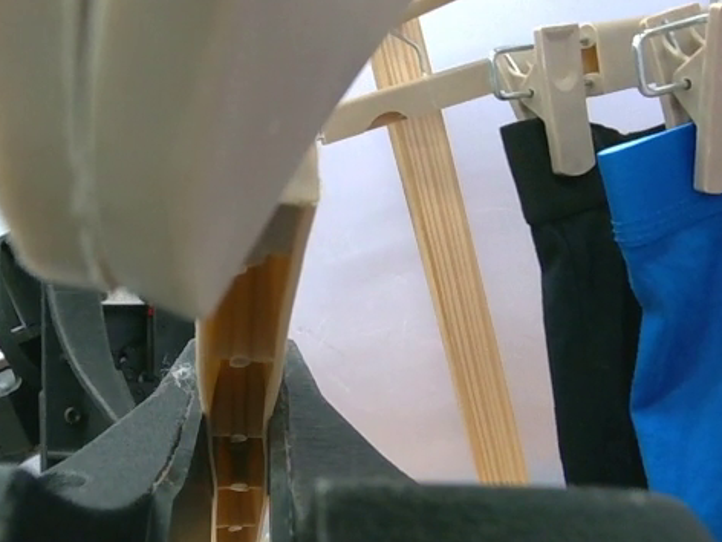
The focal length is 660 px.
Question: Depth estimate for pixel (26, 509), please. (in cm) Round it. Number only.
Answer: 4

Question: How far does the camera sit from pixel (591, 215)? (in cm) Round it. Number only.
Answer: 25

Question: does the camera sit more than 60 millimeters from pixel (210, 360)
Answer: yes

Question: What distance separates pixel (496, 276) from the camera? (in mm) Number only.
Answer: 779

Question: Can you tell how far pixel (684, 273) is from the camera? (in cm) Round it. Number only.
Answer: 22

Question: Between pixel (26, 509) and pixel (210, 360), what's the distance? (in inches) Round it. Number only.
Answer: 2

